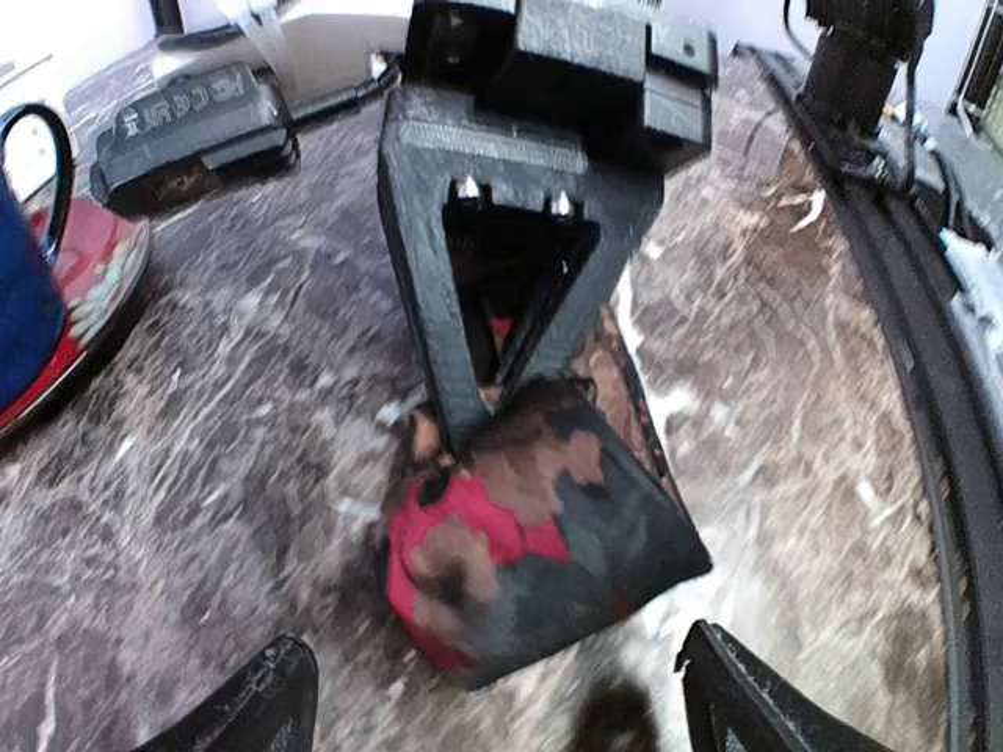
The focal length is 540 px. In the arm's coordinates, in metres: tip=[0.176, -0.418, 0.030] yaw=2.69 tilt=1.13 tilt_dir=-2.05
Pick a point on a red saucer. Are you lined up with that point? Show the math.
Red saucer: pixel (105, 249)
Going straight down, the gripper lands at: (501, 663)
Offset right in the image ≈ -0.171 m
Offset up in the image ≈ 0.151 m
Image right, in the arm's axes = (cos(yaw), sin(yaw)) = (cos(2.69), sin(2.69)) = (-0.900, 0.436)
Image up, in the arm's axes = (-sin(yaw), cos(yaw)) = (-0.436, -0.900)
Move = offset right · image right + offset up · image up = -0.171 · (-0.900, 0.436) + 0.151 · (-0.436, -0.900) = (0.088, -0.210) m
Target = tip + move = (0.176, -0.418) + (0.088, -0.210) = (0.264, -0.628) m
Length of the move = √(0.088² + (-0.210)²) = 0.228 m
Lined up (within 0.02 m)? 0.228 ≥ 0.02, so no
